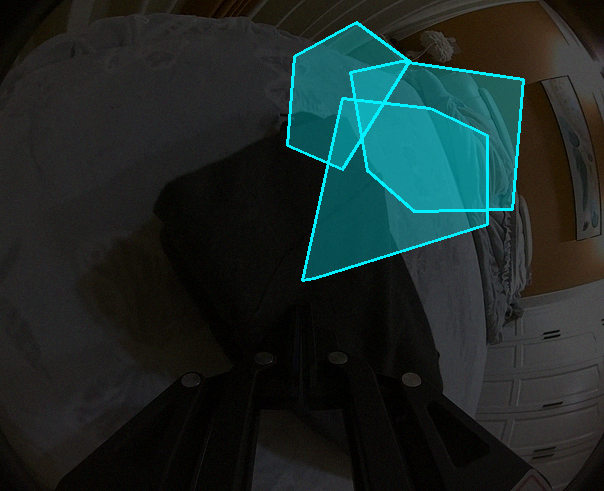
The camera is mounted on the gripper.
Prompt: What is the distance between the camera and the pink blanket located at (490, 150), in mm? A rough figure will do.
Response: Around 819 millimetres

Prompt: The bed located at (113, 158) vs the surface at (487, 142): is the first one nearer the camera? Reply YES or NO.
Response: YES

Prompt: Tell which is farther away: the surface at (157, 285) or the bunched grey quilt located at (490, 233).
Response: The bunched grey quilt located at (490, 233)

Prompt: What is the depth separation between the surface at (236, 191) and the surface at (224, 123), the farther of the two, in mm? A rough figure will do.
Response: Around 24 millimetres

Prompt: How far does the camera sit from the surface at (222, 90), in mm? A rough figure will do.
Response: Around 137 millimetres

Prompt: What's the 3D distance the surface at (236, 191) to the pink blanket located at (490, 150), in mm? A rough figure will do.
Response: Around 1319 millimetres

